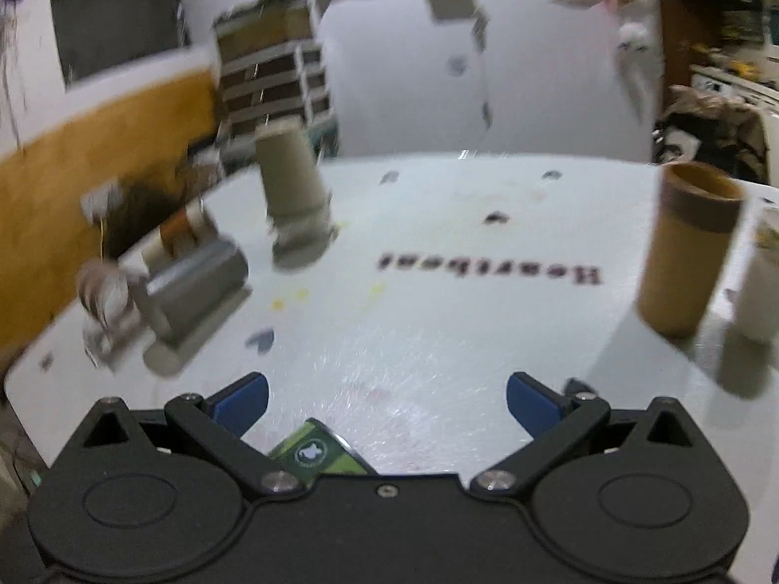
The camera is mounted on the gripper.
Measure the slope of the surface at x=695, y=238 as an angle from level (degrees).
85 degrees
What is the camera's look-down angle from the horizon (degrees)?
37 degrees
